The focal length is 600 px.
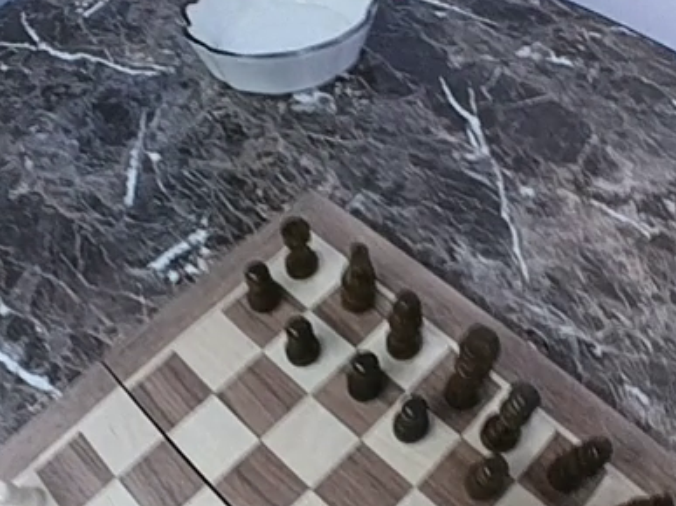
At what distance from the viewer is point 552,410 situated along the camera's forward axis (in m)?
0.246

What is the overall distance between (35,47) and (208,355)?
1.244 feet

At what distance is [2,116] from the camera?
0.422 meters

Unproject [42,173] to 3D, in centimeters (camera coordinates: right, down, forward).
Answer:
(-20.4, -5.6, 37.9)

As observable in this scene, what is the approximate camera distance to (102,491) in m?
0.232

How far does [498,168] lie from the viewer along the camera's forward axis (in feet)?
1.177

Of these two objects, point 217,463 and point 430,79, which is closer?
point 217,463

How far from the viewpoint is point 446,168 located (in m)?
0.361

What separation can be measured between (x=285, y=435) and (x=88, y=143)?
0.864ft

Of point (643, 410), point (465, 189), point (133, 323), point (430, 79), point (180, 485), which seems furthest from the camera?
point (430, 79)

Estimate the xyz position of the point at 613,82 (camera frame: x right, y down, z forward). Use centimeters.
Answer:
(20.7, -12.7, 40.4)

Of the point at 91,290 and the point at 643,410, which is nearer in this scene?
the point at 643,410

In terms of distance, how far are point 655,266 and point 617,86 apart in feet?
0.525

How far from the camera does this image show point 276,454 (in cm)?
24.1

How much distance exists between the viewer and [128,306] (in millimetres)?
315

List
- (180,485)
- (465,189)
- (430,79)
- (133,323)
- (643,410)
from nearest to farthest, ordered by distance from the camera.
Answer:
(180,485)
(643,410)
(133,323)
(465,189)
(430,79)

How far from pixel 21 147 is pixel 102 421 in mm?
249

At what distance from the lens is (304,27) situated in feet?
1.439

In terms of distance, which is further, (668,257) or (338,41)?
(338,41)

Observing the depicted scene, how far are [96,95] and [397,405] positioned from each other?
0.330 metres

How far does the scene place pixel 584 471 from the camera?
0.670 ft

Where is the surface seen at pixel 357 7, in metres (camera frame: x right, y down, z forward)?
(0.016, -0.181, 0.418)

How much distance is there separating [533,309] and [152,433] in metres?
0.198
